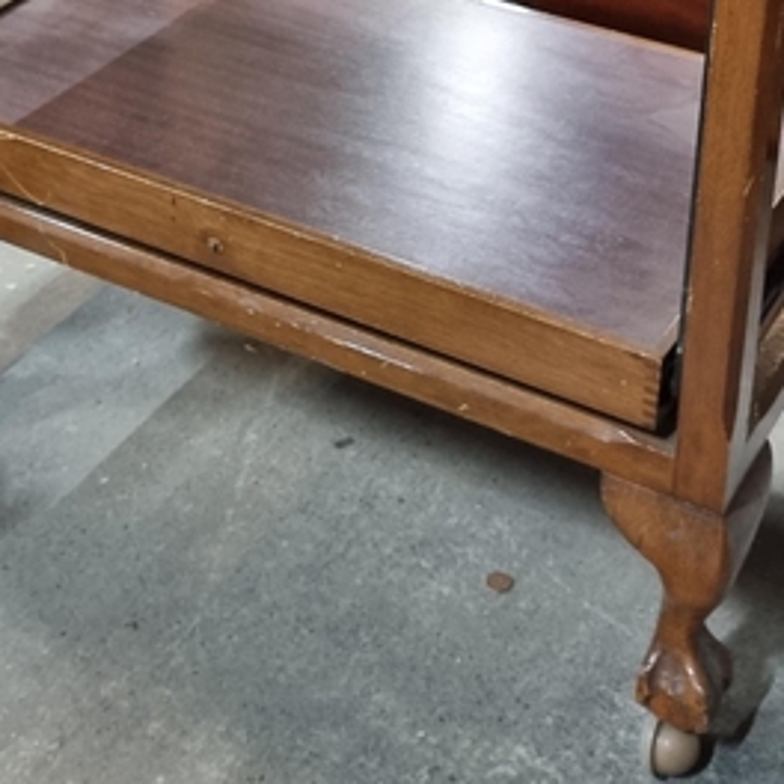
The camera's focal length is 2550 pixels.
From the lens, the cabriole leg located at (x=687, y=601) is about 1.81 metres away.
The photo places point (x=197, y=657) at a depth of 2.01 metres.
The distance from the camera to point (x=191, y=648) is 2.02 metres.
From the lens, point (x=289, y=631) is about 2.03 metres away.
Point (x=580, y=292) appears at a camera distance of 1.82 metres.
A straight line from point (x=580, y=292) to the cabriole leg located at (x=687, y=601) would be 0.23 metres long.
